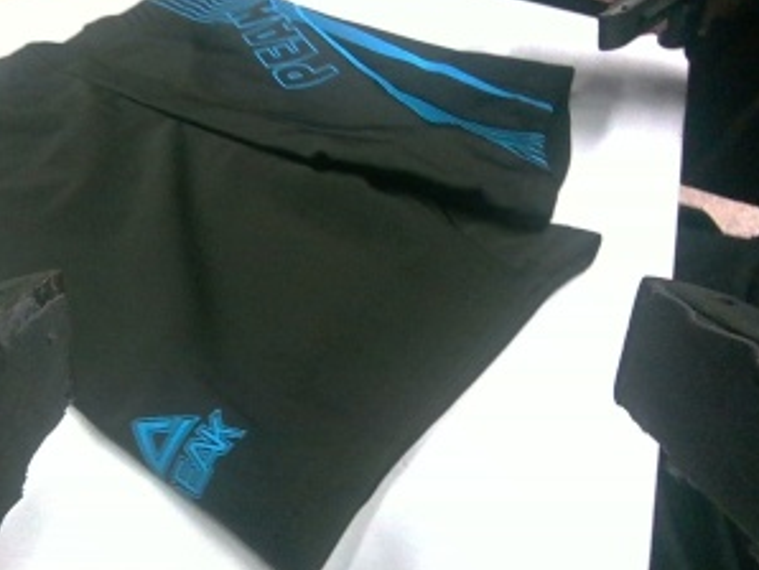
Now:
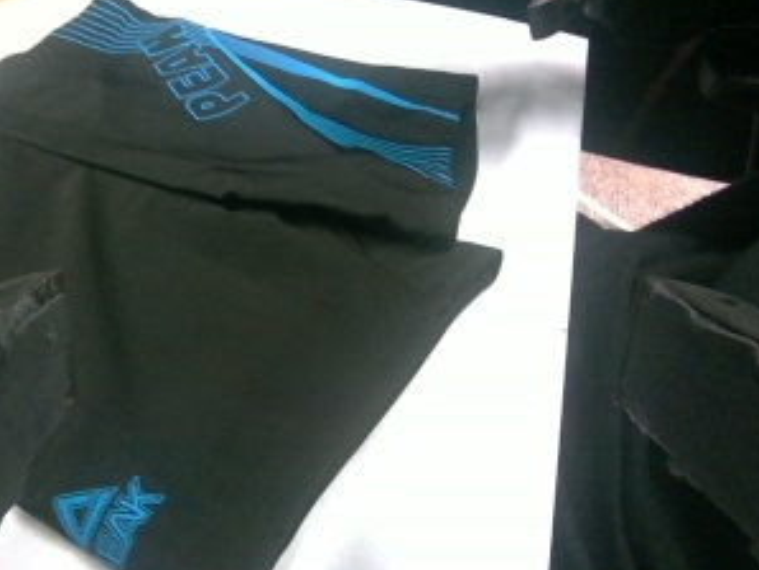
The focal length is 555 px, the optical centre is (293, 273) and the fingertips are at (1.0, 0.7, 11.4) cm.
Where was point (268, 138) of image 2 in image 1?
[357, 109]
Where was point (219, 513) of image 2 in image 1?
[301, 454]
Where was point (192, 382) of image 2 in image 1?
[274, 328]
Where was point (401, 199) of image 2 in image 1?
[495, 175]
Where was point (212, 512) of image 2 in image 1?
[294, 453]
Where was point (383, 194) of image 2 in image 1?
[476, 168]
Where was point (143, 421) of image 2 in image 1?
[224, 359]
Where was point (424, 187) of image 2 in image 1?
[519, 165]
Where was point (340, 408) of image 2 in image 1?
[426, 370]
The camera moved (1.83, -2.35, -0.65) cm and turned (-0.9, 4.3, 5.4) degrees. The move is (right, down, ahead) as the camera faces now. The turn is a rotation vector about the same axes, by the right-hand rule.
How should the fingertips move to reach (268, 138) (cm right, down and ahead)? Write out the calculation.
Match in image 1: (357, 109)
Lens distortion: small
Corrected for the turn = (357, 109) rotated by (0.9, -4.3, -5.4) degrees = (299, 97)
Disparity in y = 97 − 138 = -41 px
Pixels from centre = 97 − 273 = -176 px
Depth = (focal length × move down − pixels from centre × move ahead) ÷ disparity = (555 × (-2.35) − (-176) × (-0.65)) ÷ (-41) = (-1304.25 − 114.4) ÷ (-41) = -1418.65 ÷ (-41) = 34.6 cm
Right of the camera = (x − centre x) × depth ÷ focal length = (268 − 293) × 34.6 ÷ 555 = -1.6 cm
Down from the camera = (y − centre y) × depth ÷ focal length = (138 − 273) × 34.6 ÷ 555 = -8.4 cm
From the fingertips = (right, down, depth) − fingertips = (-1.6, -8.4, 34.6) − (1.0, 0.7, 11.4) = (-2.6, -9.1, 23.2) cm
If I closed now, would that point be between the fingertips? no
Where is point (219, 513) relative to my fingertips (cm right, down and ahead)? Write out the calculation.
Match in image 1: (301, 454)
Lens distortion: small
Corrected for the turn = (301, 454) rotated by (0.9, -4.3, -5.4) degrees = (276, 445)
Disparity in y = 445 − 513 = -68 px
Pixels from centre = 445 − 273 = 172 px
Depth = (focal length × move down − pixels from centre × move ahead) ÷ disparity = (555 × (-2.35) − 172 × (-0.65)) ÷ (-68) = (-1304.25 − (-111.8)) ÷ (-68) = -1192.45 ÷ (-68) = 17.5 cm
Right of the camera = (x − centre x) × depth ÷ focal length = (219 − 293) × 17.5 ÷ 555 = -2.3 cm
Down from the camera = (y − centre y) × depth ÷ focal length = (513 − 273) × 17.5 ÷ 555 = 7.6 cm
From the fingertips = (right, down, depth) − fingertips = (-2.3, 7.6, 17.5) − (1.0, 0.7, 11.4) = (-3.3, 6.9, 6.1) cm
If I closed now, would that point be between the fingertips? no
